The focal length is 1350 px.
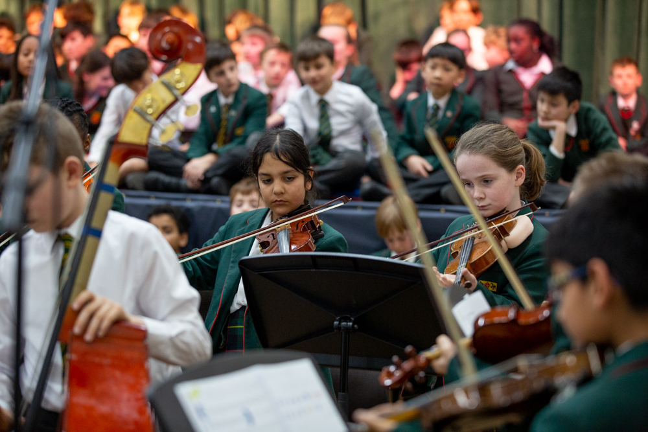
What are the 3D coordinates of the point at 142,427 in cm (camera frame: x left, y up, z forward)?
(34, -40, 255)

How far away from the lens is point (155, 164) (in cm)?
876

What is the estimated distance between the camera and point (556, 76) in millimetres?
6887

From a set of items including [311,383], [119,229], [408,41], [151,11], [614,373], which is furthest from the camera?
[151,11]

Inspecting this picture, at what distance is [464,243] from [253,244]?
2.75 ft

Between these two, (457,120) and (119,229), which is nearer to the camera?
(119,229)

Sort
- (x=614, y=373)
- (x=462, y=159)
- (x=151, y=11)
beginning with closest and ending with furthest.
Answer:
(x=614, y=373)
(x=462, y=159)
(x=151, y=11)

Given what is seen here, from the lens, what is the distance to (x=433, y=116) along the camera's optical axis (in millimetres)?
7859

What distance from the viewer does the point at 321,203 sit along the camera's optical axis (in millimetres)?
6746

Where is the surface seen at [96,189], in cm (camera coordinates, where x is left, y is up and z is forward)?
(43, 5, 257)

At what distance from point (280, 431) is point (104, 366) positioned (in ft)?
1.47

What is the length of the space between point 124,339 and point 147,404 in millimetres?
134

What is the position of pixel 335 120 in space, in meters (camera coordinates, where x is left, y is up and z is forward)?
(-0.07, 0.57, 8.04)

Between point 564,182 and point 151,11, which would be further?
point 151,11

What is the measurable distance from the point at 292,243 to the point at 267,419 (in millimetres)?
2151

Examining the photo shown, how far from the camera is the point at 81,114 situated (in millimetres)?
4613

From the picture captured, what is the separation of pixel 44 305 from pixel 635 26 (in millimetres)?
8781

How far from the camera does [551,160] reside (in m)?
6.90

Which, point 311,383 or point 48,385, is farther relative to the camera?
point 48,385

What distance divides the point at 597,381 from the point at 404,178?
18.5ft

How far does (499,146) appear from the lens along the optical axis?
4.18 metres

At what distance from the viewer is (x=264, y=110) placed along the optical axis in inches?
340

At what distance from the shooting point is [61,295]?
2.54 m
